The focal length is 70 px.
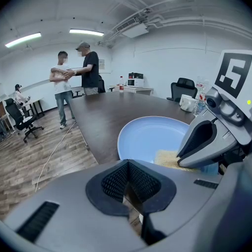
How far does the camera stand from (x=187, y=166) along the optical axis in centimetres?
9.5

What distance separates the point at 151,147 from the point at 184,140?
7.9cm

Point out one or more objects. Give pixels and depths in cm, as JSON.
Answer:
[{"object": "round light-blue plate", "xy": [148, 138], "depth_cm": 20.6}, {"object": "sponge", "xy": [169, 159], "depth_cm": 12.3}]

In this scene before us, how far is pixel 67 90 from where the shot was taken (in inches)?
51.59

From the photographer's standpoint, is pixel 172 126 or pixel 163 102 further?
pixel 163 102

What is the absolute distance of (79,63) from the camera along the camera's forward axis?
9.025ft

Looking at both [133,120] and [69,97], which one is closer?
[133,120]

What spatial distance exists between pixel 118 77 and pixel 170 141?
465.5cm

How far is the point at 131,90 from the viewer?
2178mm

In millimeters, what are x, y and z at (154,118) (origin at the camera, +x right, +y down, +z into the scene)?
(103, -28, 259)

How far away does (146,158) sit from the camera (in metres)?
0.154

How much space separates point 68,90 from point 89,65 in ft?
2.608

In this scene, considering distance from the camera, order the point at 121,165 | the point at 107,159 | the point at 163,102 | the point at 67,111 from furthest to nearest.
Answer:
the point at 67,111 > the point at 163,102 > the point at 107,159 > the point at 121,165

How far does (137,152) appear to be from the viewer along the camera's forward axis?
16.4 centimetres

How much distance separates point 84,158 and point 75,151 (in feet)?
0.818

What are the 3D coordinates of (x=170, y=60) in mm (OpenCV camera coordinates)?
(1521, -2255, 1791)

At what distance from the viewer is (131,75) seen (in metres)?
2.239

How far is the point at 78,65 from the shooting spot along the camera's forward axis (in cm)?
276.1
